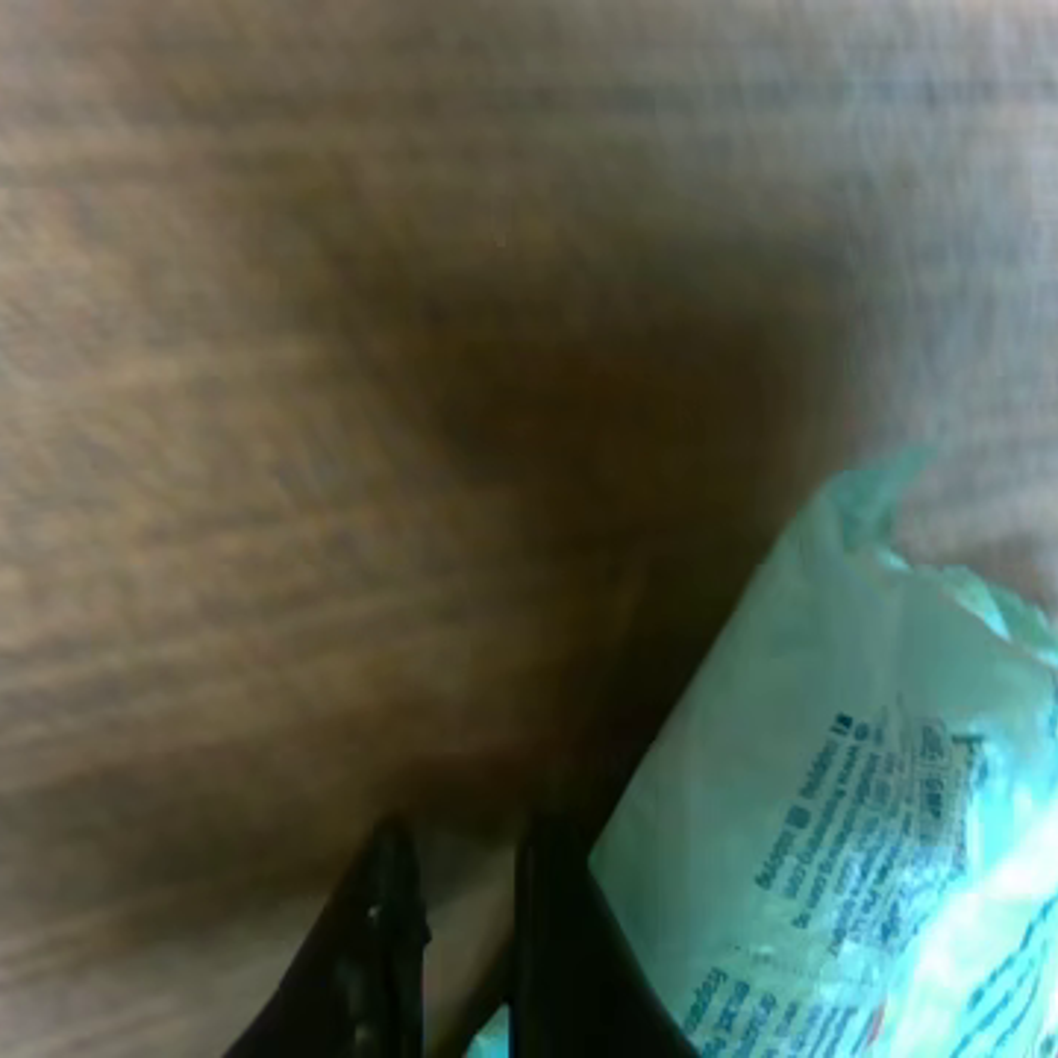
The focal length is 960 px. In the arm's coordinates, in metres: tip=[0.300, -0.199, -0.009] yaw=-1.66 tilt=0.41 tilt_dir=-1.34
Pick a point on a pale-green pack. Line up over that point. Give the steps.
Pale-green pack: at (874, 853)
Going straight down, the gripper lands at: (442, 839)
Offset right in the picture ≈ 0.031 m
Offset up in the picture ≈ 0.008 m
Picture right, in the arm's axes = (cos(yaw), sin(yaw)) = (cos(-1.66), sin(-1.66)) = (-0.089, -0.996)
Picture up, in the arm's axes = (-sin(yaw), cos(yaw)) = (0.996, -0.089)
Move = offset right × picture right + offset up × picture up = 0.031 × (-0.089, -0.996) + 0.008 × (0.996, -0.089) = (0.005, -0.032) m
New position = tip + move = (0.300, -0.199) + (0.005, -0.032) = (0.305, -0.231) m
Distance to move = √(0.005² + (-0.032)²) = 0.032 m
Lined up to begin with (within 0.02 m)? 0.032 ≥ 0.02, so no
